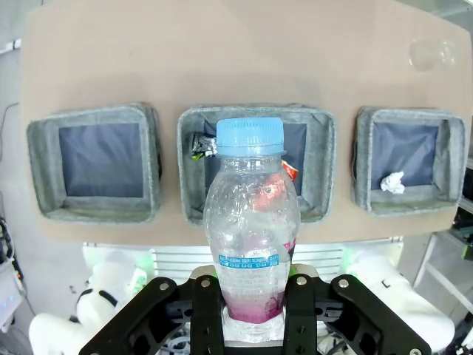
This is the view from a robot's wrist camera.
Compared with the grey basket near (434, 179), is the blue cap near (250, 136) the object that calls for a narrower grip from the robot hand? yes
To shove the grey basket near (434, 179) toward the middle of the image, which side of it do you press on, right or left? right
